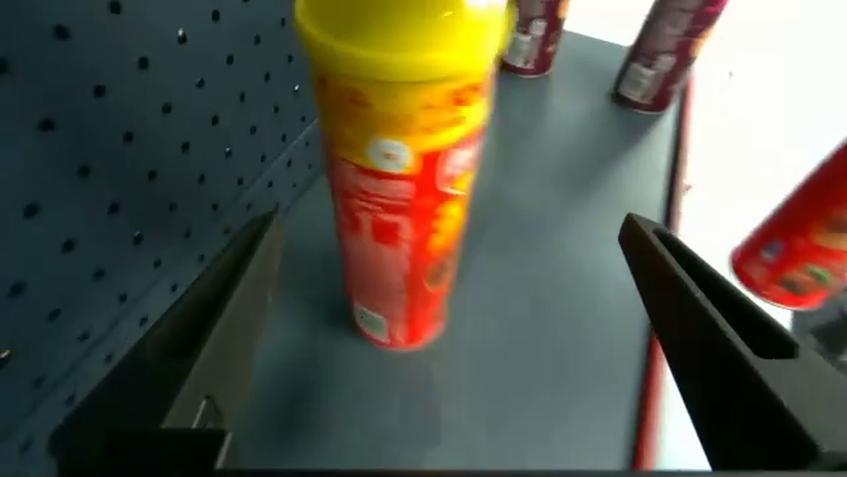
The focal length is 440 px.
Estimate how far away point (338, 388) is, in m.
0.27
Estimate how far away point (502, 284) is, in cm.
32.0
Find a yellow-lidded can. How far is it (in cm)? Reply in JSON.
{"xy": [404, 53], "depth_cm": 13.0}
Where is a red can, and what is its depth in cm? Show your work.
Position in the image: (680, 20)
Edges: (639, 33), (693, 62)
Apparent size = √((693 - 639)² + (62 - 33)²) = 61 px
True size ≈ 5.8 cm
Distance from the camera = focal length · true size / apparent size = 440 · 5.8 / 61 = 41.8 cm
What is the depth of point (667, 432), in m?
0.26
